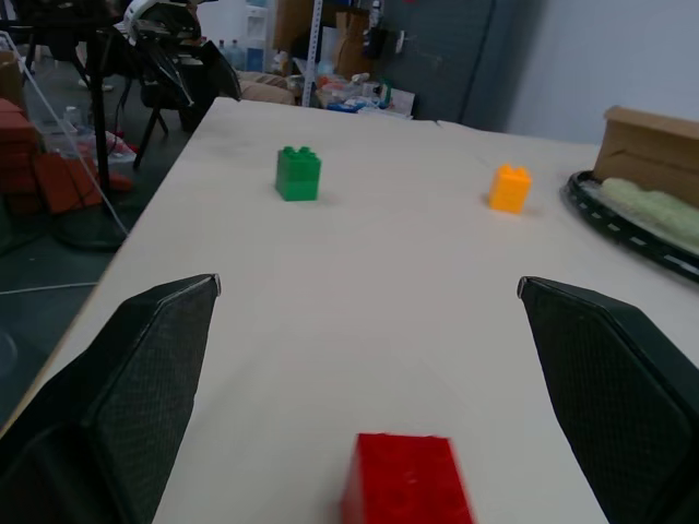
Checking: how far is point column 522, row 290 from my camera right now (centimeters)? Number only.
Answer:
10.1
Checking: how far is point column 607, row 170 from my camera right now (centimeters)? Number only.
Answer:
53.4
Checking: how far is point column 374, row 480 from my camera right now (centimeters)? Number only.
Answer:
12.4
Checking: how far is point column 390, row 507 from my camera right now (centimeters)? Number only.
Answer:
11.8
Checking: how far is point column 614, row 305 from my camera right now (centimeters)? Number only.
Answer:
7.4
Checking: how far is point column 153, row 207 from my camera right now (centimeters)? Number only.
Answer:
33.2
